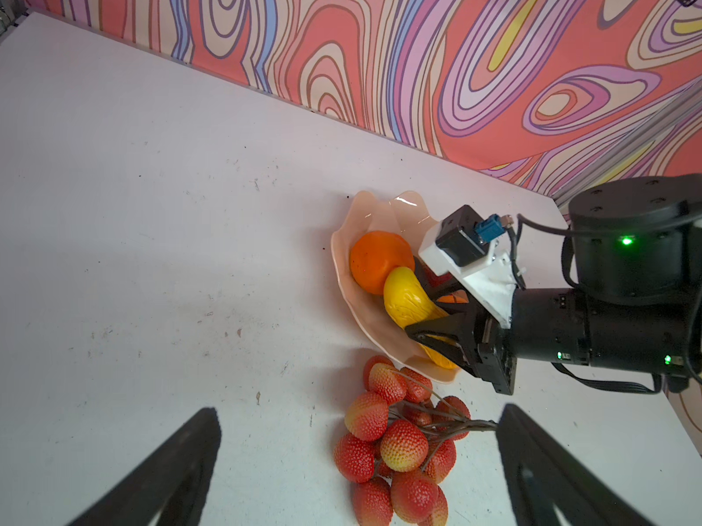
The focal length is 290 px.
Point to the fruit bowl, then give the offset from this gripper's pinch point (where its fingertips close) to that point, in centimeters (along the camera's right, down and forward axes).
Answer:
(385, 214), offset (5.1, -11.6, 33.1)

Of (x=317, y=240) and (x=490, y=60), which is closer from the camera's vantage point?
(x=317, y=240)

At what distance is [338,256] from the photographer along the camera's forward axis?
1.095ft

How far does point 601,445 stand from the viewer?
0.442 m

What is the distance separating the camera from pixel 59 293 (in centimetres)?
26.3

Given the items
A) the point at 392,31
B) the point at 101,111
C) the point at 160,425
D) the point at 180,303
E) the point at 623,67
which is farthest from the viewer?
the point at 623,67

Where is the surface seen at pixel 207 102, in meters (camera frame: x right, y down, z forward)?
(-0.221, -0.232, 0.452)

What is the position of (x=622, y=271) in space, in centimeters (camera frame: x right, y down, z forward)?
(16.7, 0.5, 18.0)

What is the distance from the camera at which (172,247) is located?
0.323 m

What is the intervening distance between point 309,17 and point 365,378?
0.521 metres

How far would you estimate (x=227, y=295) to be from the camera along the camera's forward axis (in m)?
0.322

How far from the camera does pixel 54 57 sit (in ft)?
1.243

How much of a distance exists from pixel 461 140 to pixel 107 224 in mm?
680

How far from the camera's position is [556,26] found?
20.57 inches

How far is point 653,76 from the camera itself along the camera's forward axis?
61.3 cm

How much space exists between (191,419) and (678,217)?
9.61 inches

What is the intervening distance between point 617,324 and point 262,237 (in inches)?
13.80

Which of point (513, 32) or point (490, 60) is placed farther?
point (490, 60)
